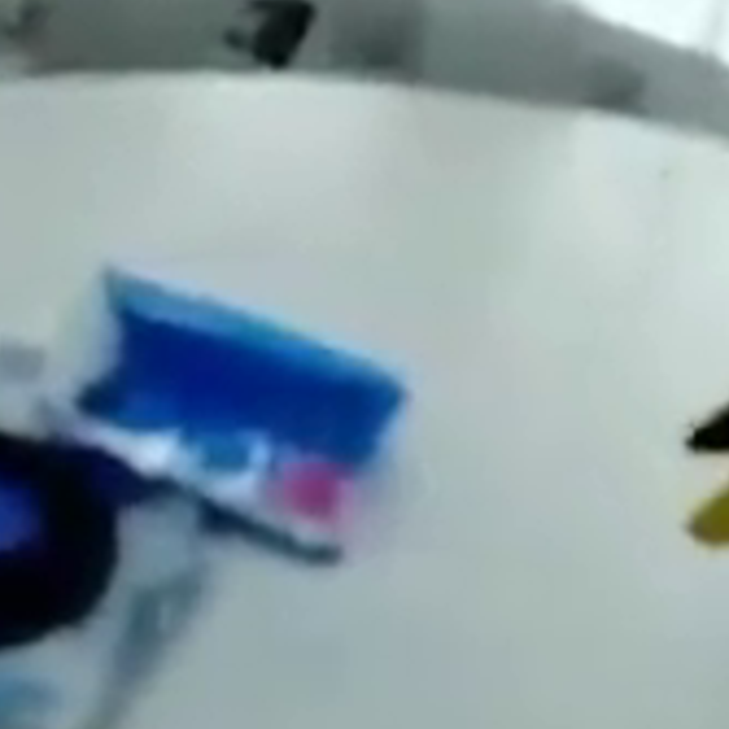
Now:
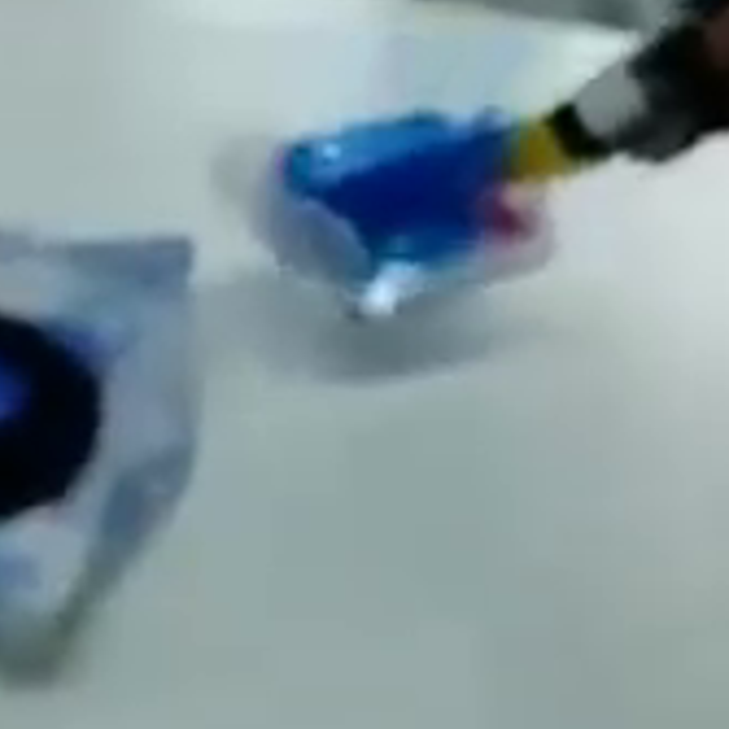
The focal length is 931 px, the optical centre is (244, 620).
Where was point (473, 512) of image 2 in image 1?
[479, 628]
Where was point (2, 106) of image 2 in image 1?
[17, 212]
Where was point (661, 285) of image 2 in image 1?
[664, 383]
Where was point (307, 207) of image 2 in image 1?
moved
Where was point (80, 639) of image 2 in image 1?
out of view
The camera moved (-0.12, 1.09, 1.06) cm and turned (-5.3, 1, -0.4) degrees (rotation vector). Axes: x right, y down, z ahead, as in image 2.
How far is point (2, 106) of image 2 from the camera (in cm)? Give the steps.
Same point in image 1: (17, 212)
Lens distortion: too large to triangulate
Depth: about 54.4 cm
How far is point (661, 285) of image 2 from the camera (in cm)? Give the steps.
Same point in image 1: (664, 383)
Lens distortion: too large to triangulate
Depth: about 50.1 cm
